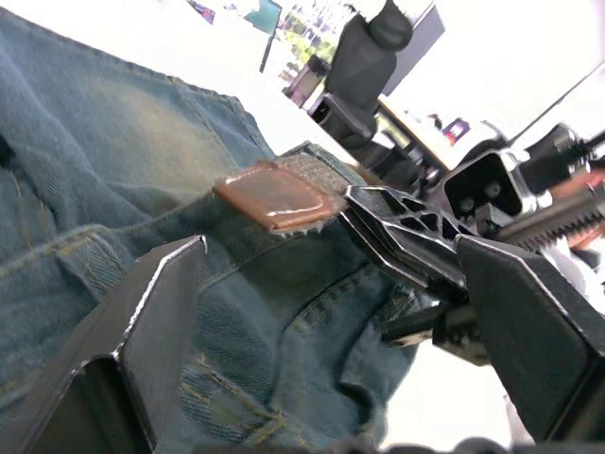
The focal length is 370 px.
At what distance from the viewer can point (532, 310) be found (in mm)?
70

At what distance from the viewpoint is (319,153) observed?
190 mm

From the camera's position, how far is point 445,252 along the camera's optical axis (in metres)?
0.149

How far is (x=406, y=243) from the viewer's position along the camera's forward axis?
0.147 m

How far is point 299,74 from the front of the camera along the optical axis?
1.119 meters

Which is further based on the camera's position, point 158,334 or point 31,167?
point 31,167

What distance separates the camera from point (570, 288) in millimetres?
69

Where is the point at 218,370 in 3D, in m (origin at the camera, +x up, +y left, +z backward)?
(-0.056, 0.031, -0.140)

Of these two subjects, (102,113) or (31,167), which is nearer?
(31,167)

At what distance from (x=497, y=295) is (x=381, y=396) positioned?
14.2cm

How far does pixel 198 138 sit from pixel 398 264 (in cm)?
21.8

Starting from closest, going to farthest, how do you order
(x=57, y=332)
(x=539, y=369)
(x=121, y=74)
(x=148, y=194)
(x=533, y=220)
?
(x=539, y=369), (x=57, y=332), (x=533, y=220), (x=148, y=194), (x=121, y=74)

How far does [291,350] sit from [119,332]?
129mm

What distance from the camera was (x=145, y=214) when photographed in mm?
192

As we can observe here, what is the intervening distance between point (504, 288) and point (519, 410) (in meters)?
0.025

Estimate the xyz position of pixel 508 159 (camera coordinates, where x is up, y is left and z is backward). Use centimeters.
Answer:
(3.4, -11.5, -20.5)

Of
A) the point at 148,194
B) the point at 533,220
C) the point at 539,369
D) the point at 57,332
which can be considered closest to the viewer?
the point at 539,369

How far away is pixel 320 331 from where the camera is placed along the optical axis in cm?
20.0

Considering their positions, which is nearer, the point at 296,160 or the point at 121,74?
the point at 296,160

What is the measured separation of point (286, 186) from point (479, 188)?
128mm

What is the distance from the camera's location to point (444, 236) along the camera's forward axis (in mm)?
169

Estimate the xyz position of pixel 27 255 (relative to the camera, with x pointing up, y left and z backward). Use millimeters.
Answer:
(-13, 97, -131)

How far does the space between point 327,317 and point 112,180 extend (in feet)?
0.453
